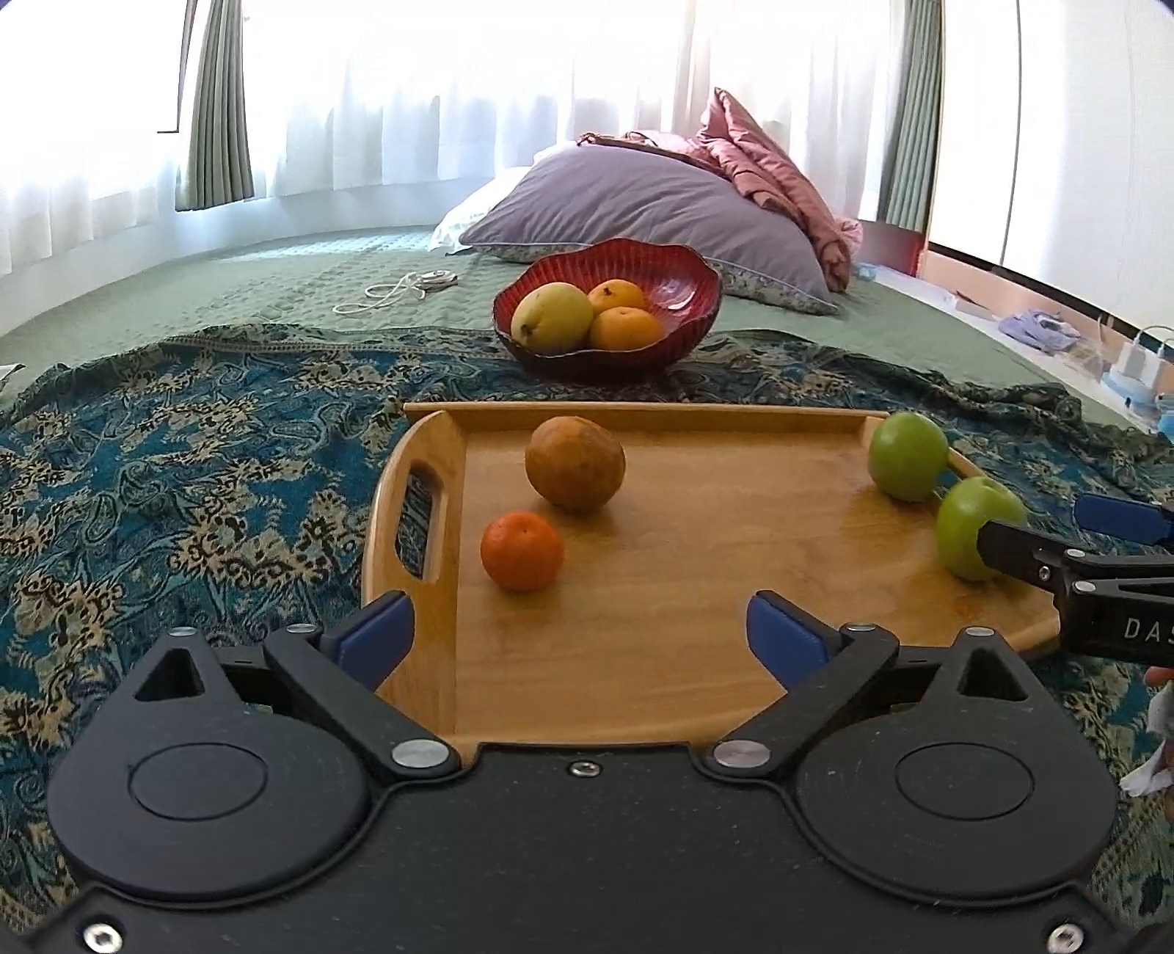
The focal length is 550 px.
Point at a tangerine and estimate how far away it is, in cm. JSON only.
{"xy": [523, 551], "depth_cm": 22.4}
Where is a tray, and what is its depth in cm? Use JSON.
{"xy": [731, 501], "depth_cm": 31.0}
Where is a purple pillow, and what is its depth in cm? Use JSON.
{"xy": [580, 197], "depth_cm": 91.2}
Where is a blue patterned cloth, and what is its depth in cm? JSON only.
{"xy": [197, 481], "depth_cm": 29.1}
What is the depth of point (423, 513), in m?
0.284
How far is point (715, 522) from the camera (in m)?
0.292
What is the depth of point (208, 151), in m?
1.076
